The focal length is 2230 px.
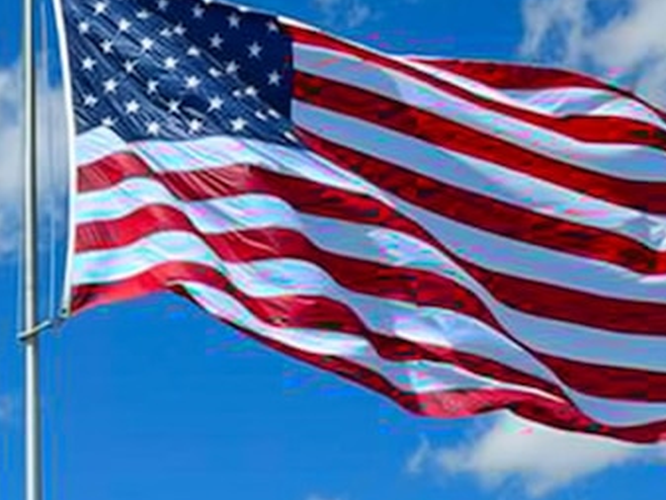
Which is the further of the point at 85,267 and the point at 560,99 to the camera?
the point at 560,99

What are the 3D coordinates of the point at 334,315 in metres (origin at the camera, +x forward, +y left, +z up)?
(23.63, -0.02, -0.69)

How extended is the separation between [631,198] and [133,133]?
6905 millimetres

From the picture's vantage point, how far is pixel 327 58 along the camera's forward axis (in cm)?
2602

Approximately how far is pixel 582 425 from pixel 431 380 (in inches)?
88.5

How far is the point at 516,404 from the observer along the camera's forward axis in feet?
81.6

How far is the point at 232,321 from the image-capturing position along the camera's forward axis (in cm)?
2251

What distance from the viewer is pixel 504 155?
26.9 meters

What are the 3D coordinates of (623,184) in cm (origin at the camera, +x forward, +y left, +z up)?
(2743, -357, 80)

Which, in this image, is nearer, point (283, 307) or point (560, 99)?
point (283, 307)

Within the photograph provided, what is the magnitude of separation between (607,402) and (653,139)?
3.50m

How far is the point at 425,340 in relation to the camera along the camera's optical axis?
24516 millimetres

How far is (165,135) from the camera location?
24.0 metres

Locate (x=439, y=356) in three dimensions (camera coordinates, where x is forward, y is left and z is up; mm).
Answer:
(24522, -1171, -1171)

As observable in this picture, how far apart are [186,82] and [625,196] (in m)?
6.03

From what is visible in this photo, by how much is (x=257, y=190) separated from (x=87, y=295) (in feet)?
9.78

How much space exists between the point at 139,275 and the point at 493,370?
15.3 feet

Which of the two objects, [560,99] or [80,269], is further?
[560,99]

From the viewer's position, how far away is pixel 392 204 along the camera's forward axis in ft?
84.0

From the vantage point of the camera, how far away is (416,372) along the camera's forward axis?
24.3 metres

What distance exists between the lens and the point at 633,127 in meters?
27.6
